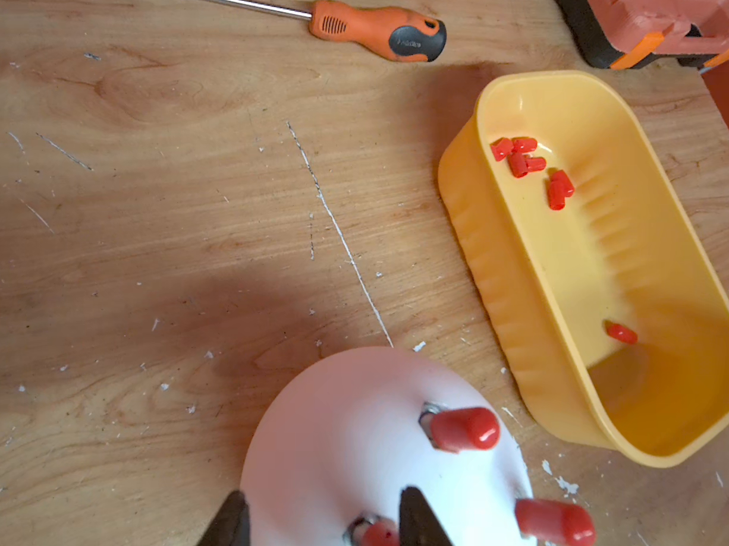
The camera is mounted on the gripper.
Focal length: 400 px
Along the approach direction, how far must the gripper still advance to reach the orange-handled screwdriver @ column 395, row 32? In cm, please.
Close to 29 centimetres.

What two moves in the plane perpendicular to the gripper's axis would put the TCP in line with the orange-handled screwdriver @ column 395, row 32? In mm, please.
You'd move 56 millimetres right and 109 millimetres up.

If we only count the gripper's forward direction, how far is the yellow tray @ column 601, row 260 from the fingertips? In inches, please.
Estimated 10 inches.

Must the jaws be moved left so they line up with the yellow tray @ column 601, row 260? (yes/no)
No

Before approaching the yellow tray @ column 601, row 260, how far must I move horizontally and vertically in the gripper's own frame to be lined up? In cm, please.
Move 24 centimetres right and 5 centimetres down.

